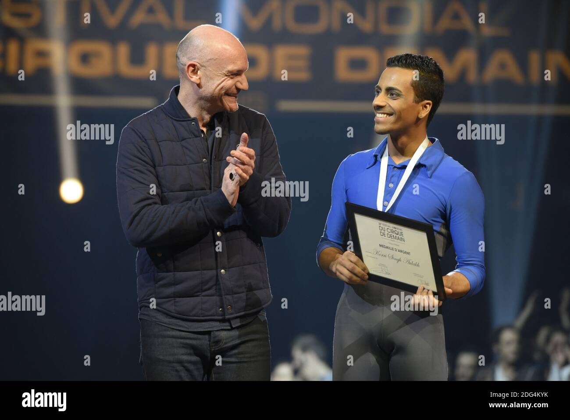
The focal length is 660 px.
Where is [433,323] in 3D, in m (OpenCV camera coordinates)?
(0.61, 0.46, 2.71)

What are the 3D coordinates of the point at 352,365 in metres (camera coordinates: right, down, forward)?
(0.28, 0.64, 2.72)

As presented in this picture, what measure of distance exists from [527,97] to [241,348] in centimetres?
260

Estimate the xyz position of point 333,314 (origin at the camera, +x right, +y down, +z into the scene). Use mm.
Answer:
(294, 630, 4012)

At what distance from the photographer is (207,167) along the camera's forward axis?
258 cm

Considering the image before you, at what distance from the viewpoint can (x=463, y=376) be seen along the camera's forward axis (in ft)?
12.9

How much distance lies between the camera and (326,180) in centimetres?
398

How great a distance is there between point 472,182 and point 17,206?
2.61 m

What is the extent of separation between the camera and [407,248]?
2.57 metres

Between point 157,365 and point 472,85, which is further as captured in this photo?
point 472,85

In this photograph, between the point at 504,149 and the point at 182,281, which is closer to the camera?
the point at 182,281

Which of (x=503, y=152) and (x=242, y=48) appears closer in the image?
(x=242, y=48)

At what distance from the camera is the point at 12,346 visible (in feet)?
12.6

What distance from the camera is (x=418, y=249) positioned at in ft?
8.39

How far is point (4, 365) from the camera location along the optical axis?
12.6 ft

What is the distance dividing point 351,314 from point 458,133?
1.74 metres

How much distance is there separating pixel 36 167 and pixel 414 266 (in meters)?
2.41

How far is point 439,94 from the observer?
2883mm

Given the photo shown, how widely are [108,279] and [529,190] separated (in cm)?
263

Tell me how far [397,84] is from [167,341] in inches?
56.1

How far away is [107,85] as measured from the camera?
3914mm
